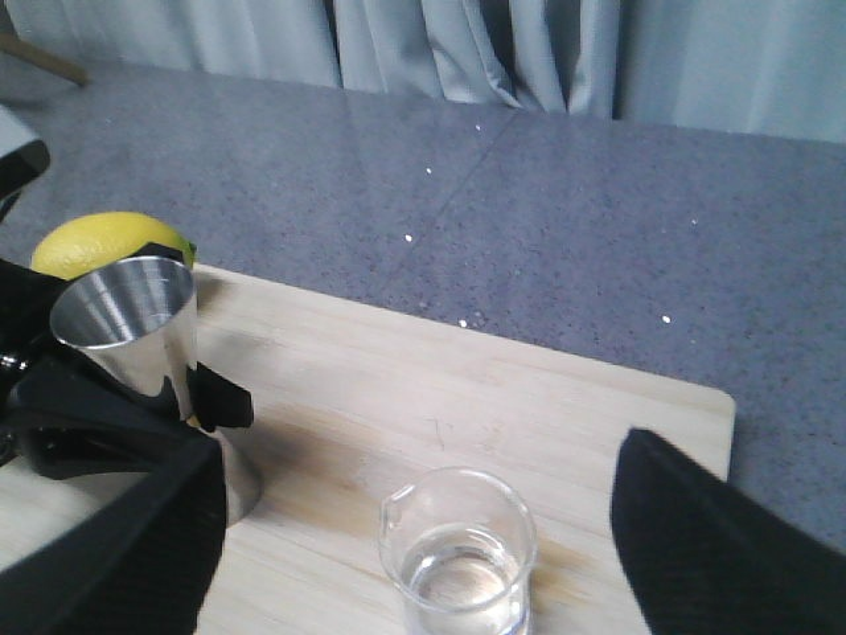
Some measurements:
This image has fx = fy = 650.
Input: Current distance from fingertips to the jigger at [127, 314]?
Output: ~16.2cm
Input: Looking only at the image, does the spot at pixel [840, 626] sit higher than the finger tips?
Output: no
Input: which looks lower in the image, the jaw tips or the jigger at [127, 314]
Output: the jaw tips
